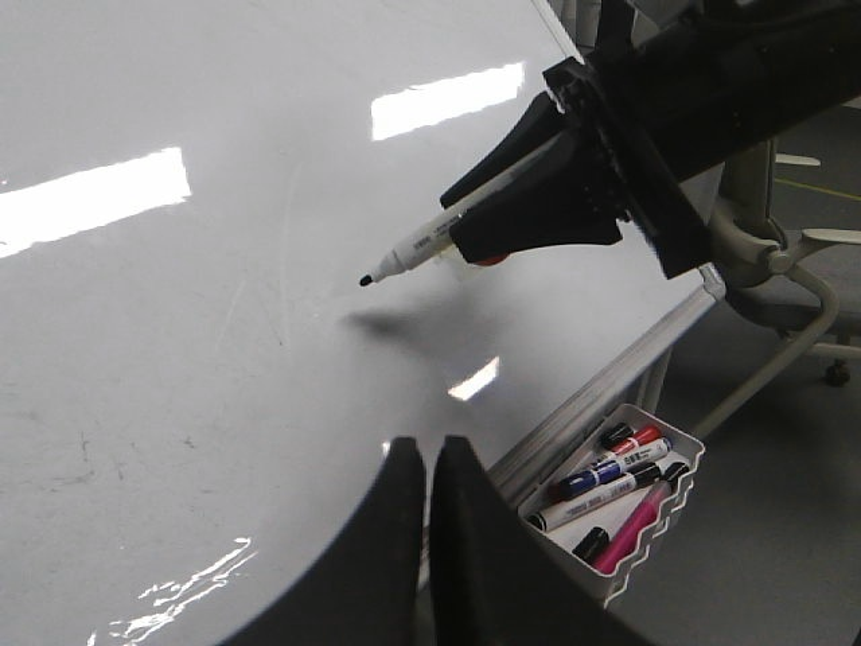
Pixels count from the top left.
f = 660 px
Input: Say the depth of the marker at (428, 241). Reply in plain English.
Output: Its depth is about 30.5 cm.
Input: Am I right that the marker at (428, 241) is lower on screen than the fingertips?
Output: No.
